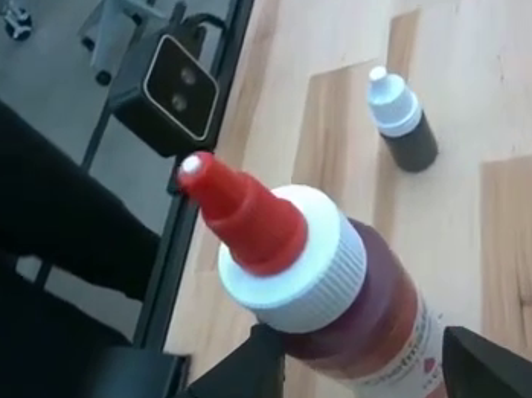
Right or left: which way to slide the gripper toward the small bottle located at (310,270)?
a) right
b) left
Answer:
b) left
